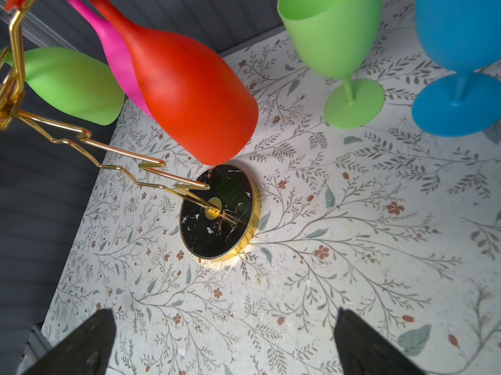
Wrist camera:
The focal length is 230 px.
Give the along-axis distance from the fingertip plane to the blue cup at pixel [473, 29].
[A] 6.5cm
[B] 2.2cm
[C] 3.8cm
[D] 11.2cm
D
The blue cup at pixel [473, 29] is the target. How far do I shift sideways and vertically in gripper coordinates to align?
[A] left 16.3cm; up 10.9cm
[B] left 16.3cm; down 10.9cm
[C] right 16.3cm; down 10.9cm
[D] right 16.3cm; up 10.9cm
D
